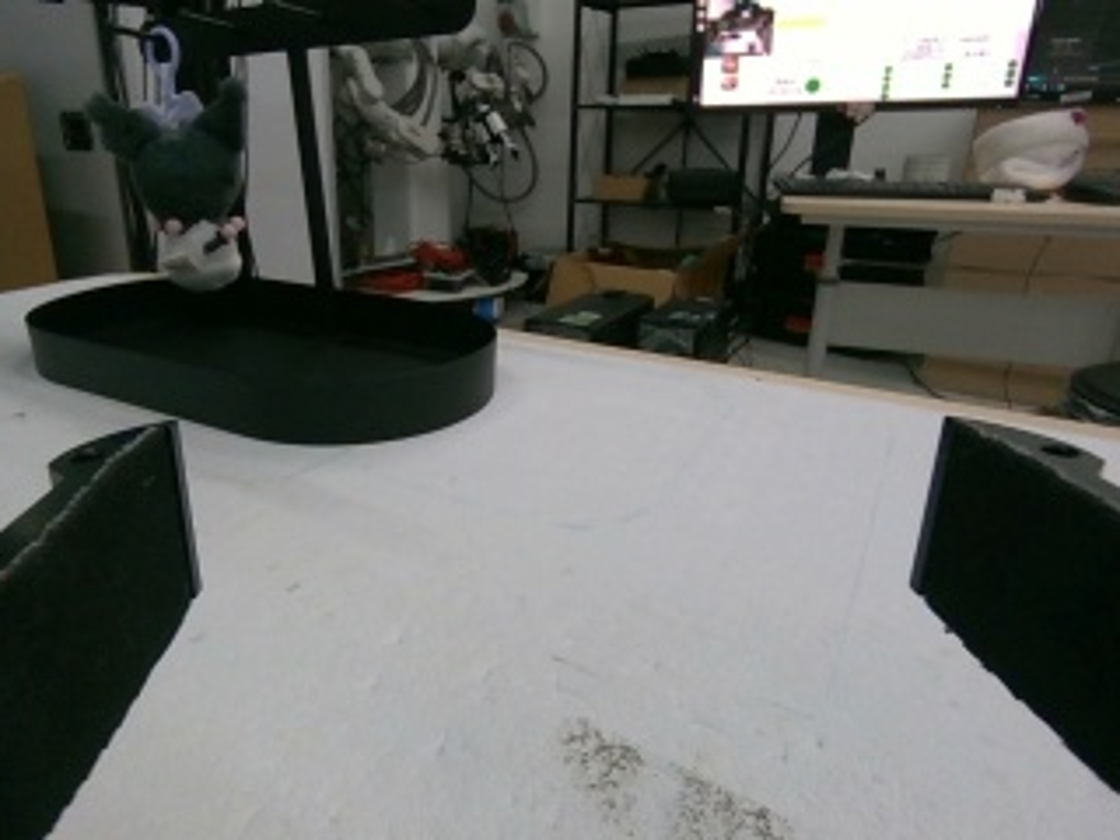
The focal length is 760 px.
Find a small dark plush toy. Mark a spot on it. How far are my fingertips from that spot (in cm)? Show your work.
Where the fingertips would meet: at (531, 463), depth ≈ 11.2 cm
Small dark plush toy: at (180, 148), depth ≈ 46.5 cm
Ahead = object depth − fingertip depth = 46.5 − 11.2 = 35.3 cm
Right of the fingertips ≈ -18.7 cm
Down from the fingertips ≈ -17.2 cm
Distance = √(ahead² + right² + down²) = √(35.3² + (-18.7)² + (-17.2)²) = 43.5 cm
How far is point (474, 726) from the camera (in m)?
0.181
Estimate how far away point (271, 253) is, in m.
1.582
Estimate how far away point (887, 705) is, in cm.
18.6
